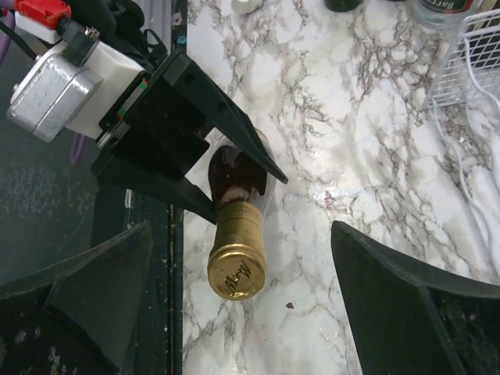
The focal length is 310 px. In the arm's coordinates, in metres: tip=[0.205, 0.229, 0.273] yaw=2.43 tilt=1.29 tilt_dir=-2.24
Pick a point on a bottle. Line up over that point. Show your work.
Bottle: pixel (242, 187)
Spot straight below the gripper: (242, 233)
Offset right in the picture ≈ -0.011 m
Offset up in the picture ≈ 0.048 m
Picture right, in the arm's axes = (cos(yaw), sin(yaw)) = (cos(2.43), sin(2.43)) = (-0.757, 0.653)
Picture up, in the arm's axes = (-sin(yaw), cos(yaw)) = (-0.653, -0.757)
Move = offset right × picture right + offset up × picture up = -0.011 × (-0.757, 0.653) + 0.048 × (-0.653, -0.757) = (-0.023, -0.044) m
Goal = tip + move = (0.205, 0.229) + (-0.023, -0.044) = (0.182, 0.185) m
Length of the move = √((-0.023)² + (-0.044)²) = 0.050 m
Lined up before the move (within 0.02 m)? 0.050 ≥ 0.02, so no
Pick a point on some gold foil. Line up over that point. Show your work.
Gold foil: pixel (237, 261)
Spot straight below the gripper: (242, 233)
Offset right in the picture ≈ -0.001 m
Offset up in the picture ≈ -0.016 m
Picture right, in the arm's axes = (cos(yaw), sin(yaw)) = (cos(2.43), sin(2.43)) = (-0.757, 0.653)
Picture up, in the arm's axes = (-sin(yaw), cos(yaw)) = (-0.653, -0.757)
Move = offset right × picture right + offset up × picture up = -0.001 × (-0.757, 0.653) + (-0.016) × (-0.653, -0.757) = (0.011, 0.011) m
Goal = tip + move = (0.205, 0.229) + (0.011, 0.011) = (0.216, 0.240) m
Length of the move = √(0.011² + 0.011²) = 0.016 m
Lined up before the move (within 0.02 m)? 0.016 < 0.02, so yes
